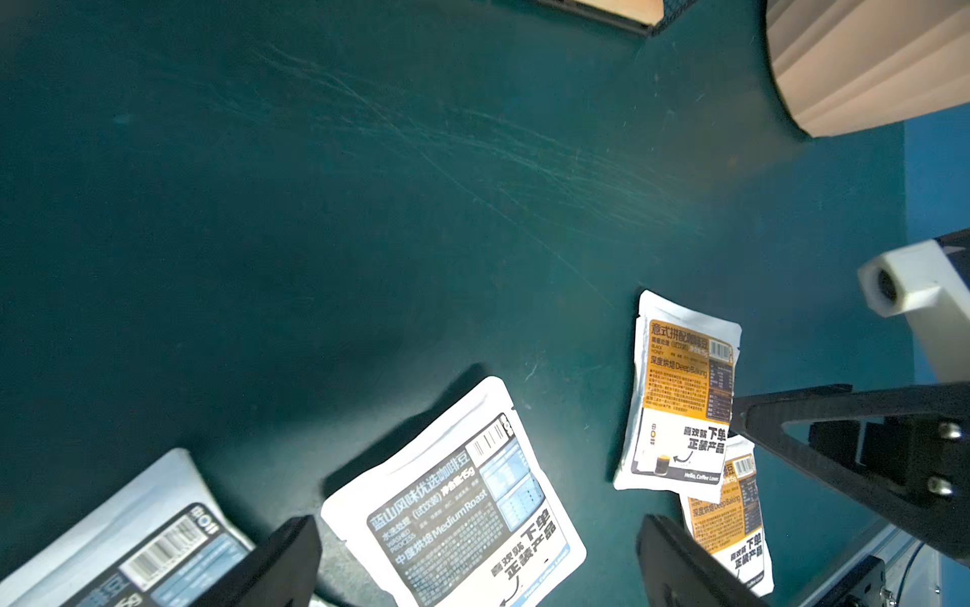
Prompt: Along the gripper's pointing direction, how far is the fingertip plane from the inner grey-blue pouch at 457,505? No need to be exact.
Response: ~5 centimetres

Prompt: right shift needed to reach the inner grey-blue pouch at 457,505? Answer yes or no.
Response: no

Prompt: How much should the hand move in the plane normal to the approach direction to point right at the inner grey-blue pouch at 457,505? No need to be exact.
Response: left: 1 centimetre, down: 6 centimetres

